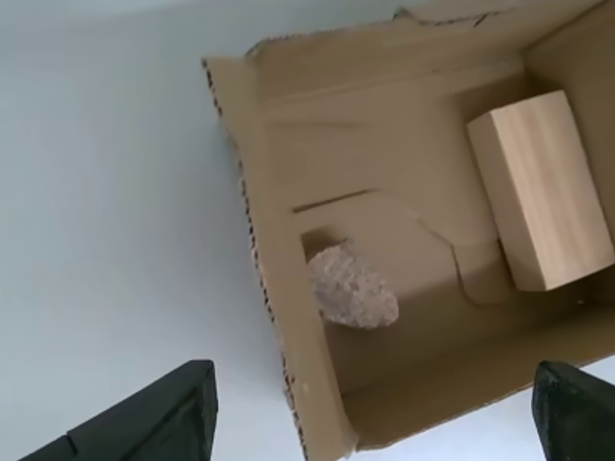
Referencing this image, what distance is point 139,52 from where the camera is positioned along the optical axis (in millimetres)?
384

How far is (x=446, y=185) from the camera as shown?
16.74 inches

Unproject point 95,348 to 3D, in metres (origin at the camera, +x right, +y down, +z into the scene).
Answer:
(-0.131, 0.073, 0.363)

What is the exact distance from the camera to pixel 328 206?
0.402 meters

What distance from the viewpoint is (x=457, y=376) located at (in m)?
0.369

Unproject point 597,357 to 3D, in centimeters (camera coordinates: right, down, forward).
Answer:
(16.4, 7.2, 32.9)

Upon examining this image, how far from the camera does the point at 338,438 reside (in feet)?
0.835

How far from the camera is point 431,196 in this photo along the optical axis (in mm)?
422

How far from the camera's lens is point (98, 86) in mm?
376

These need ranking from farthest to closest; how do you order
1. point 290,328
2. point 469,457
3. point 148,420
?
1. point 469,457
2. point 290,328
3. point 148,420

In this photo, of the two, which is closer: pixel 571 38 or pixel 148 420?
pixel 148 420

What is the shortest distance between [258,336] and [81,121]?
173 mm

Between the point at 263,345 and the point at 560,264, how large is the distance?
206 mm

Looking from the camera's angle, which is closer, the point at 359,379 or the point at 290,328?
the point at 290,328

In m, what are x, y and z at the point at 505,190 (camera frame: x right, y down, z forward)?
(0.134, -0.027, 0.406)

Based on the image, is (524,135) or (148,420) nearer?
(148,420)

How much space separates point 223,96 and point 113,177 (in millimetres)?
179

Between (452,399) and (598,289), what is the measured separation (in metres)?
0.178

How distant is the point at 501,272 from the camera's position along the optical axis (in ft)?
1.412

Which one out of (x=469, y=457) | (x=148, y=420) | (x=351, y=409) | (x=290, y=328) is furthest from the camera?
(x=469, y=457)

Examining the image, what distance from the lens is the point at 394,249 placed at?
41.1 cm

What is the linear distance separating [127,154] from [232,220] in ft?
0.250

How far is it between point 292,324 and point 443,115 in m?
0.252
